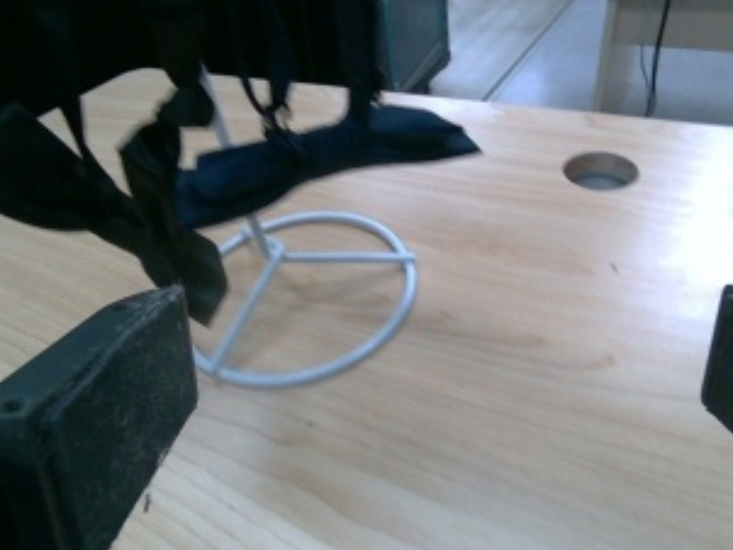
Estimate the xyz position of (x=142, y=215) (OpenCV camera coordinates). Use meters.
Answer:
(-0.074, -0.020, 0.181)

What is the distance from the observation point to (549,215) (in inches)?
12.82

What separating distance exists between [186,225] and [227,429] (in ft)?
0.36

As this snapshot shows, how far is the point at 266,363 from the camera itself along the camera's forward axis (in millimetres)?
271

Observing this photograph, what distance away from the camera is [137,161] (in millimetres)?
162

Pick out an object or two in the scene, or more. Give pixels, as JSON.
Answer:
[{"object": "bow tie", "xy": [176, 178]}]

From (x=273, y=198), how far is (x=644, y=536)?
17.9cm

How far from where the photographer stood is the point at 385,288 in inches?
11.73

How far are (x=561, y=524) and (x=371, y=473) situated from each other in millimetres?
76

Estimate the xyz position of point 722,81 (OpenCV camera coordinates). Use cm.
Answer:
(122.9, -67.0, 173.3)

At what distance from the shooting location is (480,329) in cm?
26.6

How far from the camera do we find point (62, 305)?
333mm

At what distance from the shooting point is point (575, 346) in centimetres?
24.8

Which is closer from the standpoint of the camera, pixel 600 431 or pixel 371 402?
pixel 600 431

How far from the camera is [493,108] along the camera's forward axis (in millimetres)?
443

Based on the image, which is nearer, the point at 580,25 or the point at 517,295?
the point at 517,295

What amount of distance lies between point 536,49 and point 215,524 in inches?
92.40

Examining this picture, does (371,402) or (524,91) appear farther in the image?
(524,91)
